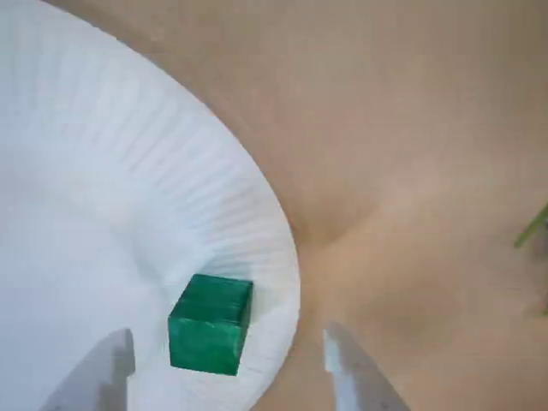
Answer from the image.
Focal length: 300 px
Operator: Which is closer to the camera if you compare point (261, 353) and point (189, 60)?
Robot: Point (189, 60) is nearer the lens.
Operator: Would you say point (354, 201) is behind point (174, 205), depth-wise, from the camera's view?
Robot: yep
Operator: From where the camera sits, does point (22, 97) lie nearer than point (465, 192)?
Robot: yep
